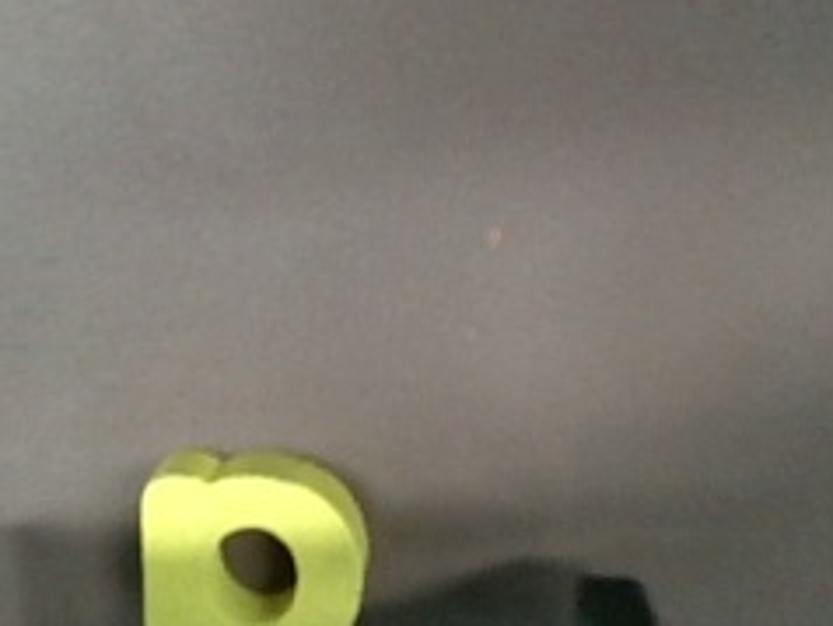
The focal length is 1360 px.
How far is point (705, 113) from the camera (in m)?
0.147
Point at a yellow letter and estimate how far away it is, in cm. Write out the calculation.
Position in the image: (204, 617)
Opposite edges: (145, 561), (365, 561)
Apparent span = 365 - 145 = 220 px
Actual span ~ 2.5 cm
Distance from the camera = focal length * actual span / apparent span = 1360 * 2.5 / 220 = 15.5 cm
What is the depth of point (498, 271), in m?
0.152
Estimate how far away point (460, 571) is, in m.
0.159
